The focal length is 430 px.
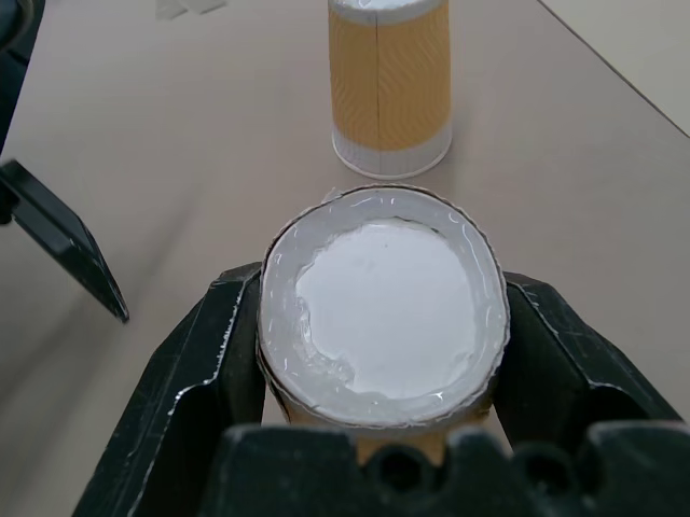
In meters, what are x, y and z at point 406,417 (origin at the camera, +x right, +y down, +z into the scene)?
(0.011, 0.026, 0.069)

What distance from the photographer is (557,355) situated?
0.07 meters

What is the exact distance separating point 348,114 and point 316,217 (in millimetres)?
130

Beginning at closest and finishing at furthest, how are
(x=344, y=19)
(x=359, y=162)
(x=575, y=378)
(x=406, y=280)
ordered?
1. (x=575, y=378)
2. (x=406, y=280)
3. (x=344, y=19)
4. (x=359, y=162)

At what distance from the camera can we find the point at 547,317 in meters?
0.07

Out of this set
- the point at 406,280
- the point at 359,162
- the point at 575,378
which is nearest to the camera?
the point at 575,378

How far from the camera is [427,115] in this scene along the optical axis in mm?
209

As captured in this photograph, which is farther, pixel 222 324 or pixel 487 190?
pixel 487 190

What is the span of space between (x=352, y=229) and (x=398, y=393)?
3.6 centimetres

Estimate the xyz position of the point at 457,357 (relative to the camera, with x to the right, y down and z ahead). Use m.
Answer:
(0.021, 0.018, 0.075)

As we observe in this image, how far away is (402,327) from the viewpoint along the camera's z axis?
0.264 ft

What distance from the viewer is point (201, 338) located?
2.68 inches

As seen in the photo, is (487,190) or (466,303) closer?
(466,303)

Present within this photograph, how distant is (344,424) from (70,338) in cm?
17.7

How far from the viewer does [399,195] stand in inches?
3.73

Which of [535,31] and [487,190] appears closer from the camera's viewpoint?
[487,190]

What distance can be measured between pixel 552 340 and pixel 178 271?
179mm

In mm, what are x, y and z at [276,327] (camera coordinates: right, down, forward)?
(-12, 13, 81)

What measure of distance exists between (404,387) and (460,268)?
0.03 metres

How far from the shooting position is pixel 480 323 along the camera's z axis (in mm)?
78

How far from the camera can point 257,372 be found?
0.08 metres

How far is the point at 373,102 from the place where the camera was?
0.20 metres

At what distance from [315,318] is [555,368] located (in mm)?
42
